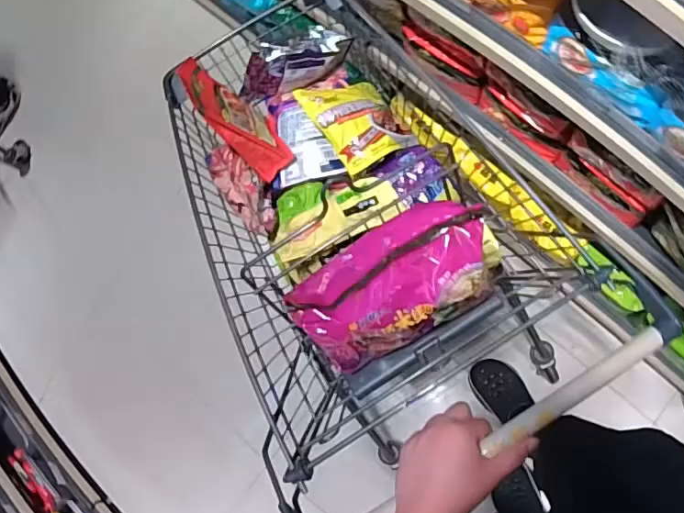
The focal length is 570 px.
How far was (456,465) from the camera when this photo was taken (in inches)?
20.49

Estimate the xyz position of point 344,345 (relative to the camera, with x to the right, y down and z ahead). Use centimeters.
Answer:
(0.2, 11.5, 73.8)

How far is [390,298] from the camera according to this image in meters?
0.703

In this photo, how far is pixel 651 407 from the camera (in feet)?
4.445

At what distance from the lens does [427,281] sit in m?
0.702

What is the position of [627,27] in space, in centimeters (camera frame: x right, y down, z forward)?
(31.5, -29.0, 58.2)

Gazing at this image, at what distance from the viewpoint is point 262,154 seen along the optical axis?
98.7 centimetres

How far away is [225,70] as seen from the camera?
1.010 meters

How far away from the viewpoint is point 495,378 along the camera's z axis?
136.5 cm

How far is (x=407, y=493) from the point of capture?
519mm

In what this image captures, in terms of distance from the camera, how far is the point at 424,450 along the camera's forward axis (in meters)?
0.545
